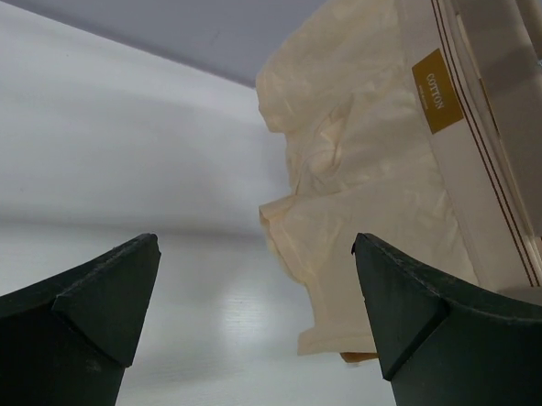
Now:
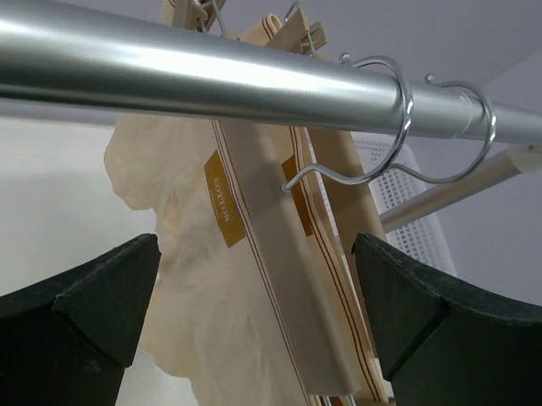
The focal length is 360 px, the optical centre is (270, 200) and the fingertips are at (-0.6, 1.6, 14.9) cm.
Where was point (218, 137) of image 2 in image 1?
[445, 36]
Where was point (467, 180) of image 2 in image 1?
out of view
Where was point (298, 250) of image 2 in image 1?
out of view
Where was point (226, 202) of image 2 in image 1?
[443, 92]
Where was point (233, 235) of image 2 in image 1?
[445, 120]
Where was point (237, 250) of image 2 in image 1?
[445, 134]
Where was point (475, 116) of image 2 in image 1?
out of view
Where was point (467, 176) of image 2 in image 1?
out of view
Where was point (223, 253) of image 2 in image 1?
[418, 143]
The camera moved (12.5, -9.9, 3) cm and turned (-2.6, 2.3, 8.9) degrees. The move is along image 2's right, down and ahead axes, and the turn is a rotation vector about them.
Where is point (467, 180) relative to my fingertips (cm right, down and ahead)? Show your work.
In image 1: out of view, so can't triangulate
Depth by eye ≈ 27.2 cm
Right of the camera = (x − centre x) × depth / focal length = (467 − 270) × 27.2 / 360 = 14.9 cm
Down from the camera = (y − centre y) × depth / focal length = (180 − 200) × 27.2 / 360 = -1.5 cm
Offset = (right, down, depth) − fingertips = (14.9, -1.5, 27.2) − (-0.6, 1.6, 14.9) = (15.5, -3.1, 12.3) cm
If I closed now, would that point be between the fingertips? no
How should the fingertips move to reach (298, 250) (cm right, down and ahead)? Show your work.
In image 1: out of view, so can't triangulate
Depth by eye ≈ 16.6 cm
Right of the camera = (x − centre x) × depth / focal length = (298 − 270) × 16.6 / 360 = 1.3 cm
Down from the camera = (y − centre y) × depth / focal length = (250 − 200) × 16.6 / 360 = 2.3 cm
Offset = (right, down, depth) − fingertips = (1.3, 2.3, 16.6) − (-0.6, 1.6, 14.9) = (1.9, 0.7, 1.7) cm
If I closed now, would that point be between the fingertips? maybe
